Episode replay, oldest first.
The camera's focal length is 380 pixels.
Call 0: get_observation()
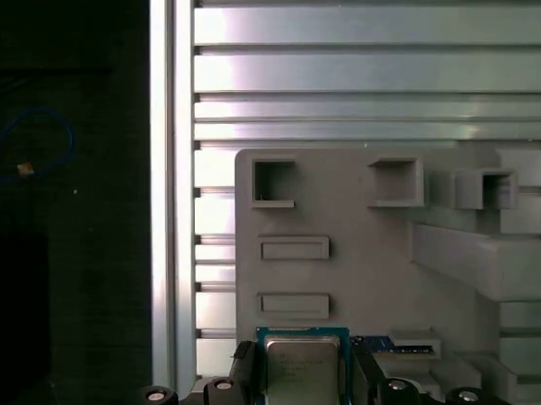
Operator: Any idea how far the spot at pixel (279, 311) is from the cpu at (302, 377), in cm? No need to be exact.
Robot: 16 cm
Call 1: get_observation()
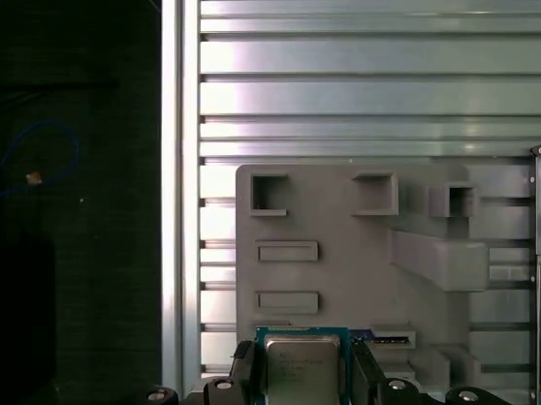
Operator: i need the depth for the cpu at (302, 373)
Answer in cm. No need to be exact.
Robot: 15 cm
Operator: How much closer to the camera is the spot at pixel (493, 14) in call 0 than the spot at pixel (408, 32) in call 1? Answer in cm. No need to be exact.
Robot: 5 cm
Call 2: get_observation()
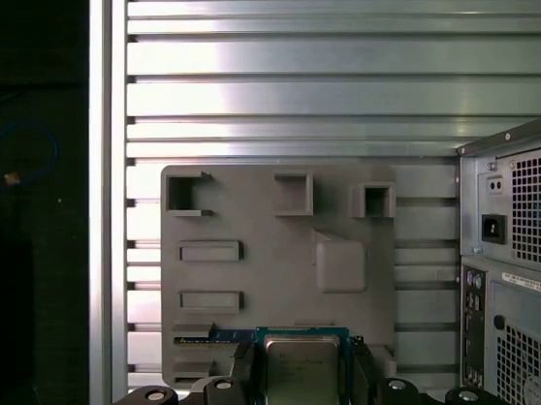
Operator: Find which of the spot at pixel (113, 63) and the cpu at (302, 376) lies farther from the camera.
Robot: The spot at pixel (113, 63)
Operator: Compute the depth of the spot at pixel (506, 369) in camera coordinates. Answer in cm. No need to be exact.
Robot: 27 cm
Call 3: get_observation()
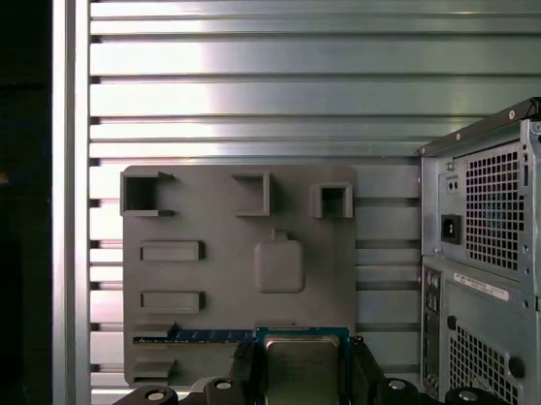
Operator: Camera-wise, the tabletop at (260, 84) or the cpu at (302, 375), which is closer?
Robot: The cpu
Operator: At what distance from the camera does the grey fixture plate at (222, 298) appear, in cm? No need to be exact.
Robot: 36 cm
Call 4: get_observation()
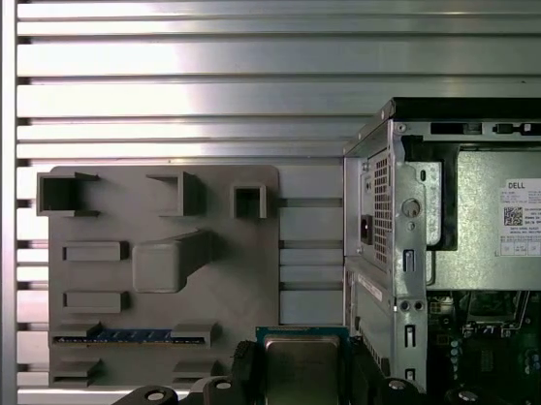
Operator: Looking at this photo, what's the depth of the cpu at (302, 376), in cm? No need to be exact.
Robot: 15 cm
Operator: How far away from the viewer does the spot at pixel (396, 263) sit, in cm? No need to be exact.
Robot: 19 cm
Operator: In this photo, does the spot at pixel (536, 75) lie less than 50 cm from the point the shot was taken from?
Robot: Yes
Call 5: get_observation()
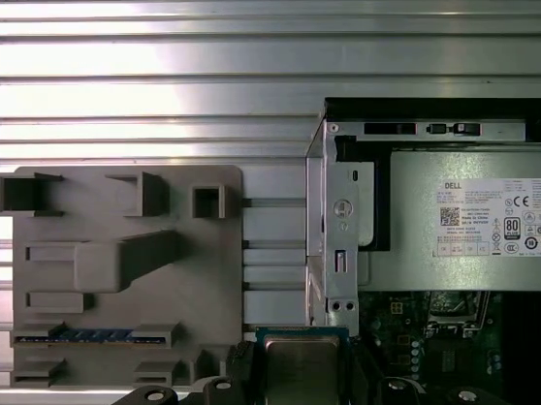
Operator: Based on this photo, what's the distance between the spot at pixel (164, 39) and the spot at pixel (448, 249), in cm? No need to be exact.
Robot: 32 cm
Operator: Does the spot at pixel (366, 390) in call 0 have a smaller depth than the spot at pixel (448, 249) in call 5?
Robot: Yes
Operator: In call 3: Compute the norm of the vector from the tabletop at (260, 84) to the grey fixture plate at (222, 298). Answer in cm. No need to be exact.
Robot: 21 cm
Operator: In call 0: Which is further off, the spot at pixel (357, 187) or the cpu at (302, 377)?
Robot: The spot at pixel (357, 187)
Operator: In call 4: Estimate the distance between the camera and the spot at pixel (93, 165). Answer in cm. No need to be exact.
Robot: 37 cm
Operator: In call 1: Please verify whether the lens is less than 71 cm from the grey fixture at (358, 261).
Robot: Yes
